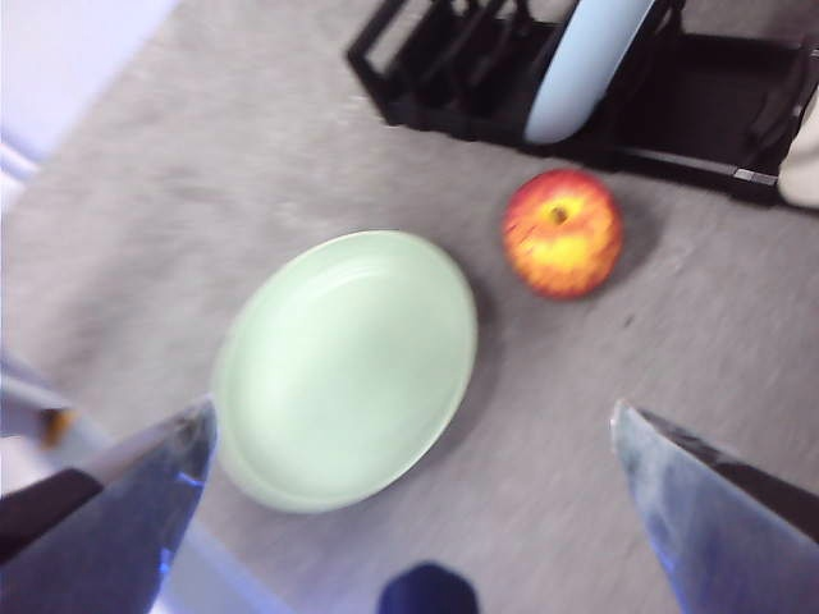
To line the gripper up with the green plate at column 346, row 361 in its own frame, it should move 5cm to the left and 12cm down.
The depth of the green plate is 42cm.
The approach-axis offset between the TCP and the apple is 21cm.
